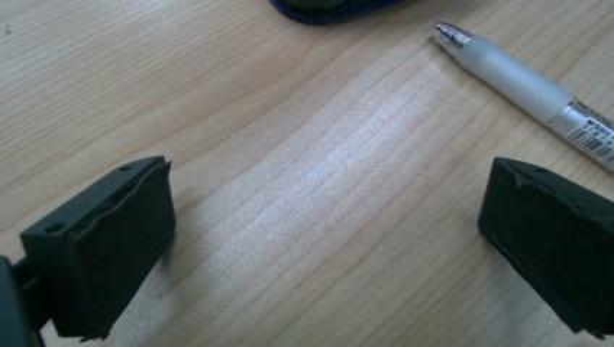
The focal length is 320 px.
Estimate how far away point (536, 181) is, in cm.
6.6
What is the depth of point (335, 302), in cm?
8.9
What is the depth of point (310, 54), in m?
0.12
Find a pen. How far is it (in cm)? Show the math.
Position in the image: (522, 83)
Edge pixels: (518, 105), (539, 75)
Apparent size = sqrt((539 - 518)^2 + (105 - 75)^2) = 37 px
Physical size: about 1.2 cm
Depth = focal length * physical size / apparent size = 320 * 1.2 / 37 = 10.4 cm
